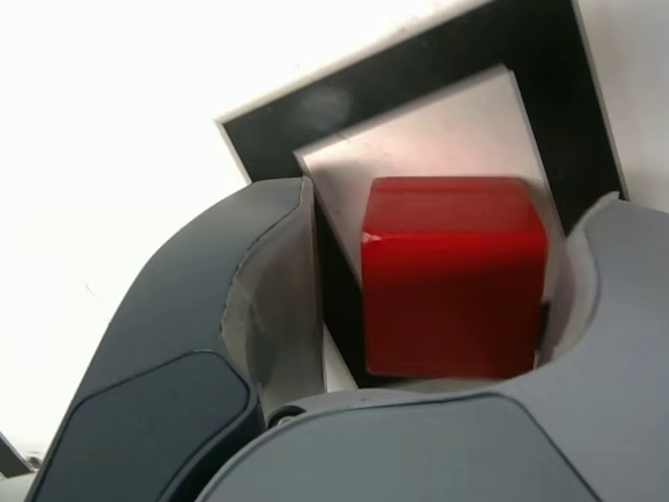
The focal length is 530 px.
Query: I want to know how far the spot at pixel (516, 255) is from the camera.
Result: 115 mm
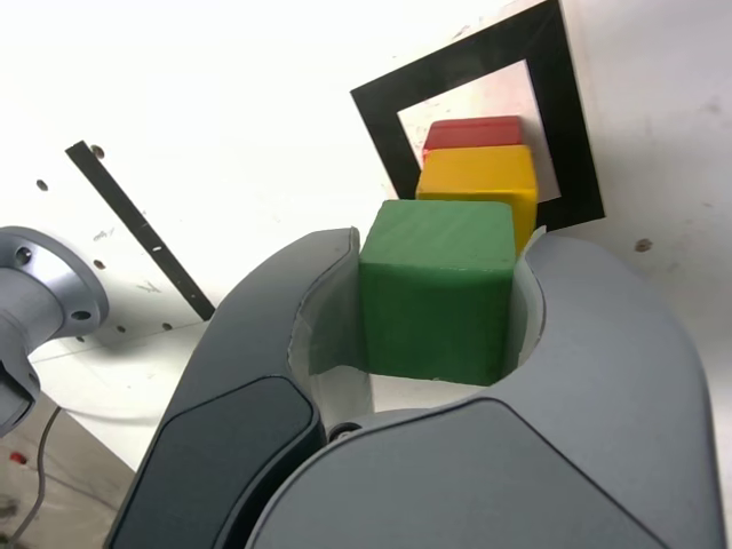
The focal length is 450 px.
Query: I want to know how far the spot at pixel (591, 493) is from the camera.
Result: 51 mm
